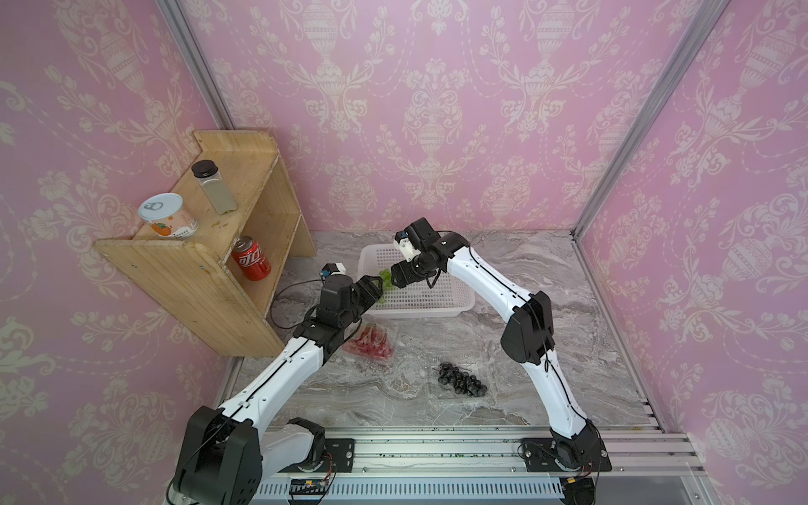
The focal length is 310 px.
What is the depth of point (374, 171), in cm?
105.0
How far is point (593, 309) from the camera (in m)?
1.01
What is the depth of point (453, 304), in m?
1.02
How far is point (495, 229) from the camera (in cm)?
126.5
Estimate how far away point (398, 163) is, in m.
1.03
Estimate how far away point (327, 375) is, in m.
0.88
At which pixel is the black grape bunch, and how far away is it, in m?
(463, 383), 0.833 m
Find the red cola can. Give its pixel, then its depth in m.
(254, 265), 0.772 m
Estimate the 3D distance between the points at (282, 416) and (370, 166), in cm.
77.8
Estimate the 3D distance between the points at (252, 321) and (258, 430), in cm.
37.3
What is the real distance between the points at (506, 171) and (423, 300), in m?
0.52
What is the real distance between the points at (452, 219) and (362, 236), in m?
0.36
